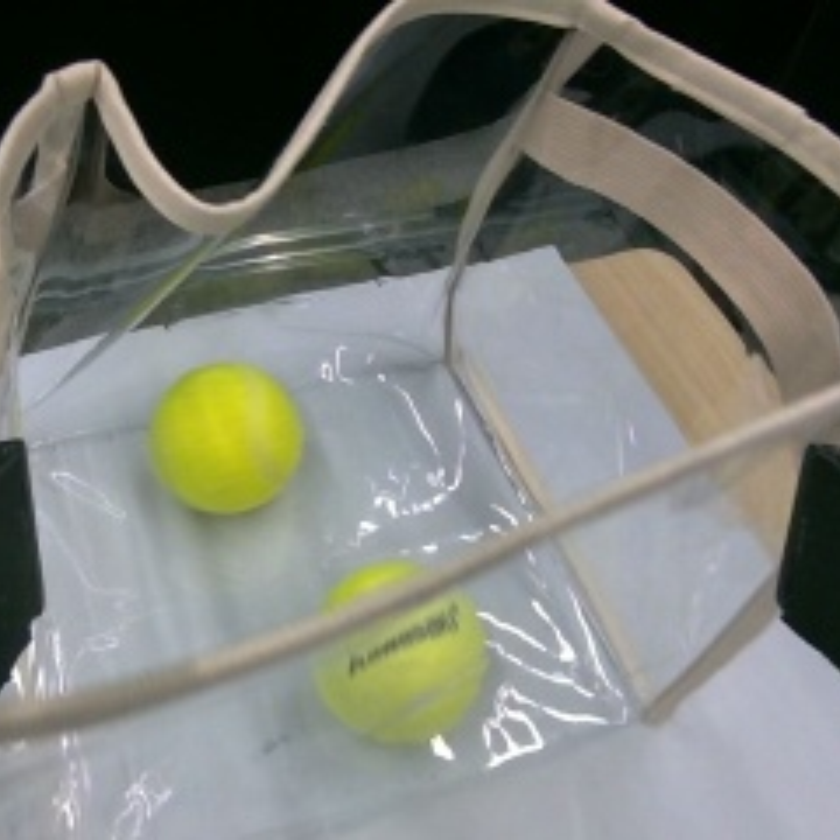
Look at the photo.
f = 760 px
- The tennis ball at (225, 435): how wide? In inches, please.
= 2.7
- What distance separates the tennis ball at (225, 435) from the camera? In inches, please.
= 13.1
